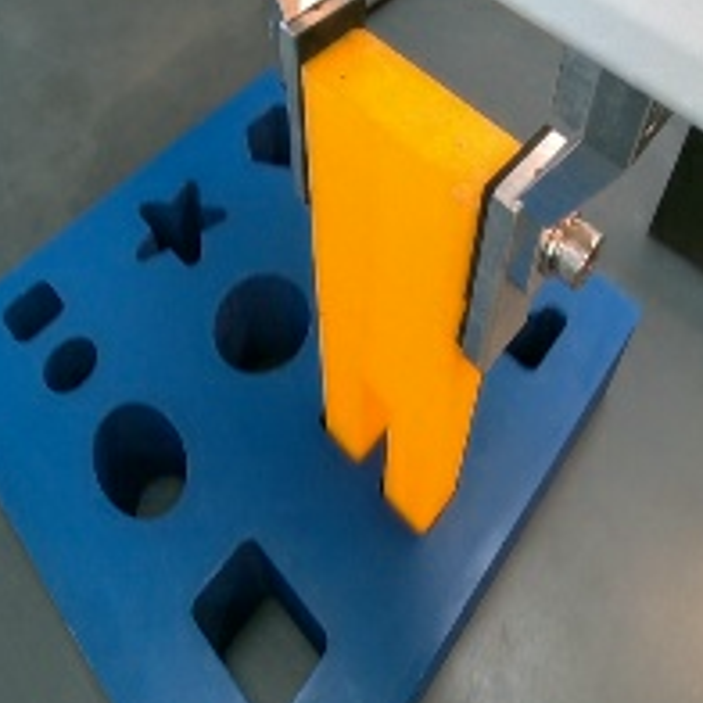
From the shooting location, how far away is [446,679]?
224 mm

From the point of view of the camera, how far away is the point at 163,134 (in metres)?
0.38

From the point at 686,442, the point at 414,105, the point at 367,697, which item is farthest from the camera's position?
the point at 686,442

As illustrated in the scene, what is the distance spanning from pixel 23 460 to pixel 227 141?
0.15 metres

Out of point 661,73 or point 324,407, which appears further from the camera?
point 324,407

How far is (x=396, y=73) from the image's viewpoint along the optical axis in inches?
5.16

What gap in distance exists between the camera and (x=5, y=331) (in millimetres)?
252

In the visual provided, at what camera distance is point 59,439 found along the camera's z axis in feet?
0.74

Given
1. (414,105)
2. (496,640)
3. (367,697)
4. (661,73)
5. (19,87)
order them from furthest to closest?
1. (19,87)
2. (496,640)
3. (367,697)
4. (414,105)
5. (661,73)

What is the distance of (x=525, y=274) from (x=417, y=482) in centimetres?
8.3

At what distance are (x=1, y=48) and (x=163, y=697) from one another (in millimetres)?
293

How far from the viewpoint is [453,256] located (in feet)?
0.40

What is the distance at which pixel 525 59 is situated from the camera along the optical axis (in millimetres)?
424

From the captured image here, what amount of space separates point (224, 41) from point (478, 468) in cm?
30.1

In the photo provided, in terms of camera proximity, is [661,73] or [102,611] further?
[102,611]

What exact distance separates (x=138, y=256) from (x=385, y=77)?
0.587ft

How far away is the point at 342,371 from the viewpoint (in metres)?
0.19

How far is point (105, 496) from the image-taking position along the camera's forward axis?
21.6 centimetres

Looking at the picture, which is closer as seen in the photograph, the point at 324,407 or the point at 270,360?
the point at 324,407

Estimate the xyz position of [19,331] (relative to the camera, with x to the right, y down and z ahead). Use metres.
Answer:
(-0.155, -0.007, 0.265)

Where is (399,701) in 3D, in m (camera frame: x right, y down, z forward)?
(0.016, 0.084, 0.177)

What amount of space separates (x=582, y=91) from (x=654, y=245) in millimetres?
278

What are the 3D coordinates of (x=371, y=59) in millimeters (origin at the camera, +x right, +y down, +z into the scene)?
(5, -52, 134)
